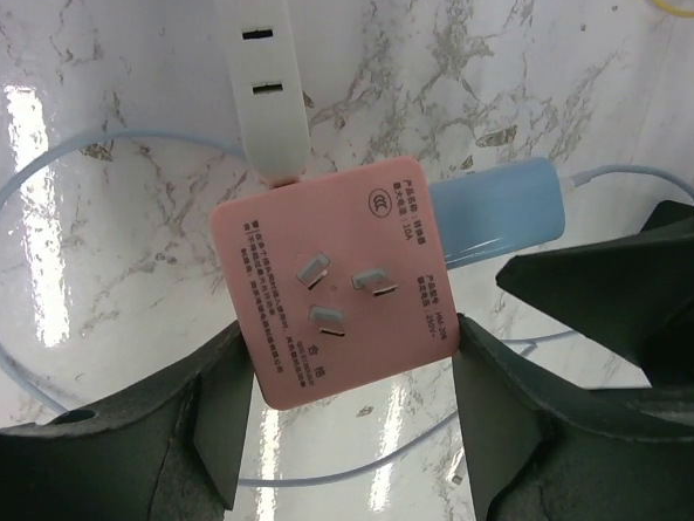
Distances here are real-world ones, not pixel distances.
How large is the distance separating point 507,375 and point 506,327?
0.210 meters

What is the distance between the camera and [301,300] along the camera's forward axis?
0.398ft

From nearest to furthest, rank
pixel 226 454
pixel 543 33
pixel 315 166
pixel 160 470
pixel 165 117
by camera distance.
pixel 160 470
pixel 226 454
pixel 165 117
pixel 315 166
pixel 543 33

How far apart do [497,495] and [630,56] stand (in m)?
0.261

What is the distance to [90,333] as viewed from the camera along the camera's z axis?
0.611 feet

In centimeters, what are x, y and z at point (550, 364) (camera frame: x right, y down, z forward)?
(14.9, 7.6, 32.8)

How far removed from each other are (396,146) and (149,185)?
4.23 inches

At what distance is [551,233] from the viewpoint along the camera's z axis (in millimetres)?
139

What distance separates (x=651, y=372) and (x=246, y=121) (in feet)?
0.611

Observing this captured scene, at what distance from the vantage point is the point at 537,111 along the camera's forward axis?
0.240 meters

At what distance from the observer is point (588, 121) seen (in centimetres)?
25.7

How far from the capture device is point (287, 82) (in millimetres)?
110

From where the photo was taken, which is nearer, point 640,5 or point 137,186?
point 137,186

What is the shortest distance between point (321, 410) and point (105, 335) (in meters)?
0.117

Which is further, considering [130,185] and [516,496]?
[130,185]

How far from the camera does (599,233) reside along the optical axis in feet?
0.975

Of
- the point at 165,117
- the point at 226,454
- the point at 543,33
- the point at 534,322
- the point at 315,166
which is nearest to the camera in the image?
the point at 226,454

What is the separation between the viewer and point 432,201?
13.4 centimetres

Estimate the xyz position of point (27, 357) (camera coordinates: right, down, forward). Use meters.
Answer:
(-0.124, 0.038, 0.180)

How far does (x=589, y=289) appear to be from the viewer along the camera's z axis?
0.575 ft

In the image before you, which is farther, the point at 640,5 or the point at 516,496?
the point at 640,5

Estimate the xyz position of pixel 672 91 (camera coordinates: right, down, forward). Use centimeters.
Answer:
(20.1, -10.4, 27.7)

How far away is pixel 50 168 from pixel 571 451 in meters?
0.176
